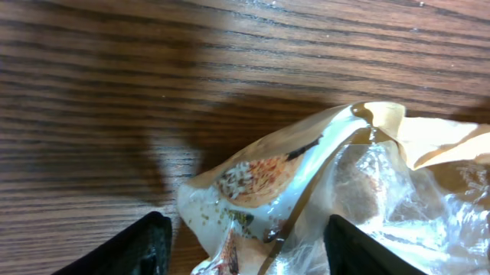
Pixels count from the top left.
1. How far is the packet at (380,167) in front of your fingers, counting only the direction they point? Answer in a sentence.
The approach-axis offset between the TCP and the packet at (380,167) is 2 cm.
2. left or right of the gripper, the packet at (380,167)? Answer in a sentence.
Relative to the end effector, the packet at (380,167) falls on the right.
